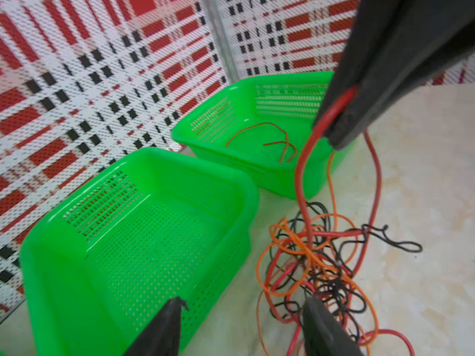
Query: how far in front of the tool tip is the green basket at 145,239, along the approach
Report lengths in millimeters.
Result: 269
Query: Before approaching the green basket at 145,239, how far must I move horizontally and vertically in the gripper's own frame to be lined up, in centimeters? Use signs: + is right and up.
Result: (-17.4, -19.1)
